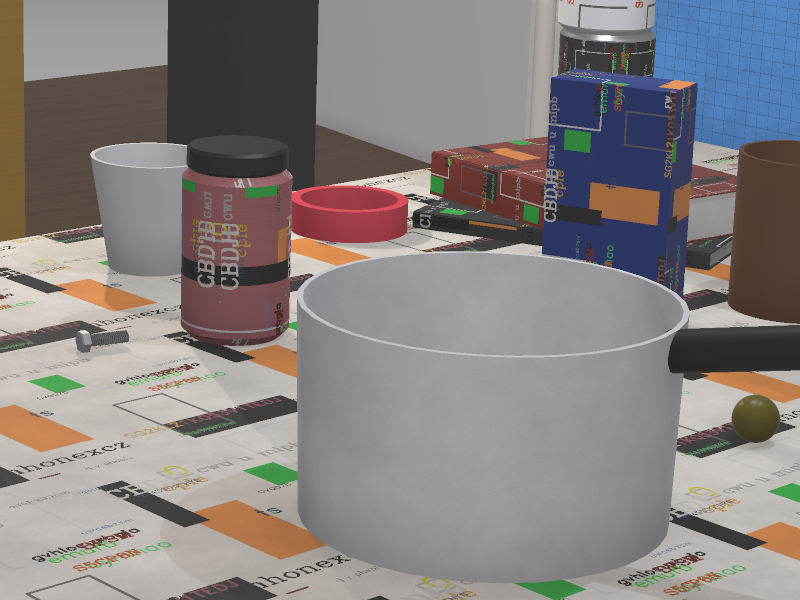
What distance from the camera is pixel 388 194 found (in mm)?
1820

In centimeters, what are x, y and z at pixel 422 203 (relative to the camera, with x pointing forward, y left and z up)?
(189.5, -1.8, 7.9)

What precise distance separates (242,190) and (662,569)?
434mm

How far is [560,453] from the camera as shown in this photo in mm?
1109

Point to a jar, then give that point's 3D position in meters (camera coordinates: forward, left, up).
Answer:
(236, 240), at (1.465, 0.103, 0.038)

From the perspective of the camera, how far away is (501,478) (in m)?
1.108

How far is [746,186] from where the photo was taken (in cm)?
158.7

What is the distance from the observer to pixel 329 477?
1151 mm

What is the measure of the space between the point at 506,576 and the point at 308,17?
308.2 centimetres

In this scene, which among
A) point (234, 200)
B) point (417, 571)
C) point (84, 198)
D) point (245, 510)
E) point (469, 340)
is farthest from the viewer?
point (84, 198)

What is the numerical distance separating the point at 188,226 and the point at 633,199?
0.963 ft

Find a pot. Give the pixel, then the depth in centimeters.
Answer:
(498,424), 110.0 centimeters

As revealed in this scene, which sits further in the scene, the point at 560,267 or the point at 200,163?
the point at 200,163

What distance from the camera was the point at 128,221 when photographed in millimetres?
1631

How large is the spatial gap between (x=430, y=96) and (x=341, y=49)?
42.5cm

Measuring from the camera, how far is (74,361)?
4.745 feet

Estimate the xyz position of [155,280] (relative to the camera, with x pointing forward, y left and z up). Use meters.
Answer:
(1.637, 0.172, 0.014)

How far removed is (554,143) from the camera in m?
1.547
